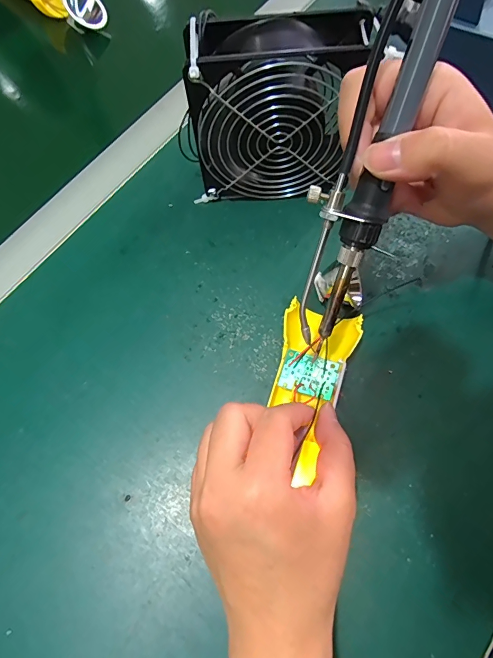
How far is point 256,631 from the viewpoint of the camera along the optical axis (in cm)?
17.8

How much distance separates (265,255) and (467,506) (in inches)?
8.83

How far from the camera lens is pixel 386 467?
257 millimetres

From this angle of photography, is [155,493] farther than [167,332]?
No

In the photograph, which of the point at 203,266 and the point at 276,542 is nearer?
the point at 276,542

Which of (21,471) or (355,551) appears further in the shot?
(21,471)

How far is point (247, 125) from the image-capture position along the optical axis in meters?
0.261

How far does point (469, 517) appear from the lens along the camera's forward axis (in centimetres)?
24.4

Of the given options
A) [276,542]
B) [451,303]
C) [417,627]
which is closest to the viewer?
[276,542]

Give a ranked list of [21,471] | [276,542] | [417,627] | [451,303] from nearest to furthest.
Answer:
[276,542], [417,627], [21,471], [451,303]

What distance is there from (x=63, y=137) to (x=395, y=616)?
1061 mm

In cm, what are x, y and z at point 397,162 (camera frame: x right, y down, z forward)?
(6.6, -7.3, 16.9)

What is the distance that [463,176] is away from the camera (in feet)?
0.555

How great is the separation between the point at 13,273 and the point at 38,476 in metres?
0.163

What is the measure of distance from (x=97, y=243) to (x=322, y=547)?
0.275 metres

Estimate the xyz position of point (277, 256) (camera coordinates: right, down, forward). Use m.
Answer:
(0.025, -0.059, 0.313)

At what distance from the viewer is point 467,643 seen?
0.220 meters

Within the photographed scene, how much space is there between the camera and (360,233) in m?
0.191

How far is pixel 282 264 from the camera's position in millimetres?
310

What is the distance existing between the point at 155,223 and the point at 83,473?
202 mm

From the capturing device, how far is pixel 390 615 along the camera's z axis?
0.743 ft

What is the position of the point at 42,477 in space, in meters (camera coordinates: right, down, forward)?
(-0.138, 0.100, 0.261)

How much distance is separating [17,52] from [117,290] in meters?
0.795
